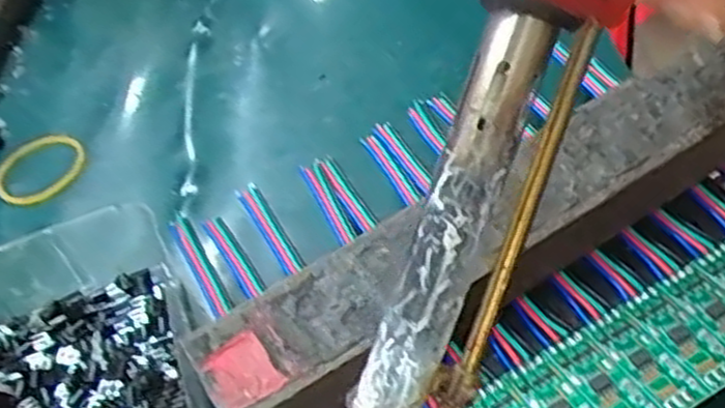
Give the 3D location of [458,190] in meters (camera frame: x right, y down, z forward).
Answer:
(0.017, -0.002, 0.145)

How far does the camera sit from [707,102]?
222 millimetres

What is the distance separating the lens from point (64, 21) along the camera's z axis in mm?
372

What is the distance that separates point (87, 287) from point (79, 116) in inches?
3.75

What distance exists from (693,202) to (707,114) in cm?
2.5

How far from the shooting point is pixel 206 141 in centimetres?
30.0

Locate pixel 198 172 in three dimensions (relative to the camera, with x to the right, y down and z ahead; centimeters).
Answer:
(-5.8, -1.1, 28.9)

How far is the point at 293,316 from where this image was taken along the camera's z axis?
0.200 meters

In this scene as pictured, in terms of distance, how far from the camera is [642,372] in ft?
0.638

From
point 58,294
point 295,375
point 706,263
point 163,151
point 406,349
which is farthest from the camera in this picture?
point 163,151

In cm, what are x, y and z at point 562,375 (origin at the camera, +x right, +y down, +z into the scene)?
(4.9, 4.2, 19.9)

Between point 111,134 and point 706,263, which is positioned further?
point 111,134

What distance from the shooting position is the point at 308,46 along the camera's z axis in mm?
330

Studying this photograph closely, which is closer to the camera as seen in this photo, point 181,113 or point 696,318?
point 696,318

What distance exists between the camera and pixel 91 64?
13.68 inches

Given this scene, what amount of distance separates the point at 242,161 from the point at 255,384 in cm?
11.9

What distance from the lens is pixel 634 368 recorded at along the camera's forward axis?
7.70 inches

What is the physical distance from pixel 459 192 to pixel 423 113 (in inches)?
4.87

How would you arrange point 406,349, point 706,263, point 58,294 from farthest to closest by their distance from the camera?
point 58,294
point 706,263
point 406,349

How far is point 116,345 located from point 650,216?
158 millimetres

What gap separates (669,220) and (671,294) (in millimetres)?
26

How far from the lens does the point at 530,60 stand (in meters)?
0.143

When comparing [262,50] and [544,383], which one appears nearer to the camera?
[544,383]
